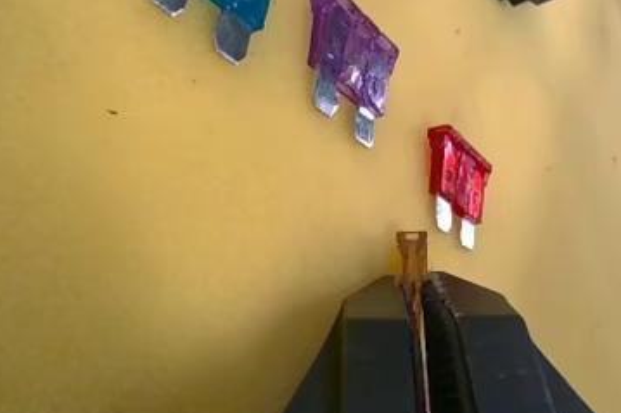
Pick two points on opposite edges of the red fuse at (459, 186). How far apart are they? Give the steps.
Physical size ≈ 2.1 cm
Endpoints: (458, 134), (462, 243)
Size in pixels = √((462 − 458)² + (243 − 134)²) = 109 px
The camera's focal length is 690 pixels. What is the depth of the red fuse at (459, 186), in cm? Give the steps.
Distance = focal length × physical size ÷ size in pixels = 690 × 2.1 ÷ 109 = 13.3 cm
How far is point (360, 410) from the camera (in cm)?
6.7
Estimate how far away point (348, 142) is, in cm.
10.9
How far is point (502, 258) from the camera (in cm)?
15.0
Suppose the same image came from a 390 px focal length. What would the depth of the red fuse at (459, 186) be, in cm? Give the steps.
Distance = focal length × physical size ÷ size in pixels = 390 × 2.1 ÷ 109 = 7.5 cm
